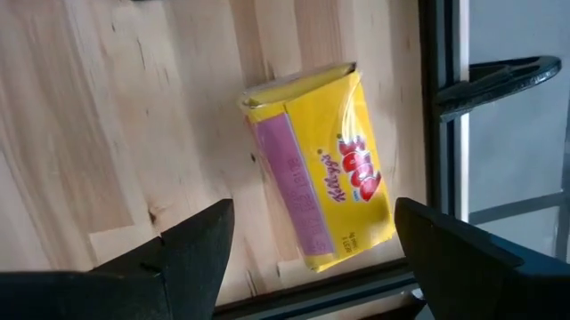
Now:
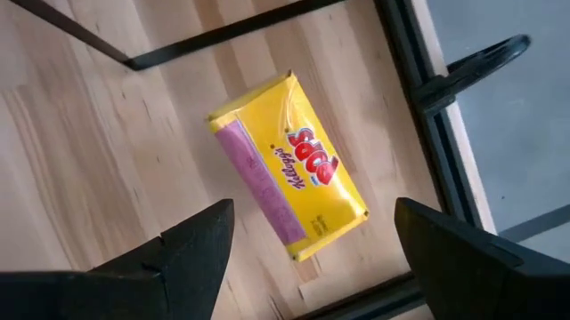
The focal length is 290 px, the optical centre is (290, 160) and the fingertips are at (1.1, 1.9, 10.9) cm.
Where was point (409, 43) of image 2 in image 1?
[444, 37]
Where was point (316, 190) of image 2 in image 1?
[355, 206]
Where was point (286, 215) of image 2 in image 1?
[317, 227]
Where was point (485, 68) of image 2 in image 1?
[513, 85]
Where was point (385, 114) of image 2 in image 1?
[398, 109]
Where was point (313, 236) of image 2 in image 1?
[341, 253]
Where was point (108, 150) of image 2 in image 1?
[86, 90]
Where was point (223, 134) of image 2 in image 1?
[264, 127]
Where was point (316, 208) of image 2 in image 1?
[351, 225]
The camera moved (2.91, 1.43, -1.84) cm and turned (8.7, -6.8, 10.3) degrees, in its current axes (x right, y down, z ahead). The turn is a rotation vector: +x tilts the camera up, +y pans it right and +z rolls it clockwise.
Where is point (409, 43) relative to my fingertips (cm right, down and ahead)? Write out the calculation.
Match in image 1: (444, 37)
Lens distortion: small
Corrected for the turn = (444, 37) rotated by (-8.7, 6.8, -10.3) degrees = (459, 52)
Parallax in x = 459 - 409 = 50 px
Pixels from centre = 459 - 290 = 169 px
Depth = (focal length · move right - pixels from centre · move ahead) / parallax = (290 · 2.91 - 169 · (-1.84)) / 50 = (843.9 - (-310.96)) / 50 = 1154.86 / 50 = 23.1 cm
Right of the camera = (x - centre x) · depth / focal length = (409 - 290) · 23.1 / 290 = 9.5 cm
Down from the camera = (y - centre y) · depth / focal length = (43 - 160) · 23.1 / 290 = -9.3 cm
From the fingertips = (right, down, depth) - fingertips = (9.5, -9.3, 23.1) - (1.1, 1.9, 10.9) = (8.4, -11.2, 12.2) cm
Between the fingers? no
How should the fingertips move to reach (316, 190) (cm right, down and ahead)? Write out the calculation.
Match in image 1: (355, 206)
Lens distortion: small
Corrected for the turn = (355, 206) rotated by (-8.7, 6.8, -10.3) degrees = (407, 238)
Parallax in x = 407 - 316 = 91 px
Pixels from centre = 407 - 290 = 117 px
Depth = (focal length · move right - pixels from centre · move ahead) / parallax = (290 · 2.91 - 117 · (-1.84)) / 91 = (843.9 - (-215.28)) / 91 = 1059.18 / 91 = 11.6 cm
Right of the camera = (x - centre x) · depth / focal length = (316 - 290) · 11.6 / 290 = 1.0 cm
Down from the camera = (y - centre y) · depth / focal length = (190 - 160) · 11.6 / 290 = 1.2 cm
From the fingertips = (right, down, depth) - fingertips = (1.0, 1.2, 11.6) - (1.1, 1.9, 10.9) = (-0.1, -0.7, 0.7) cm
Between the fingers? maybe
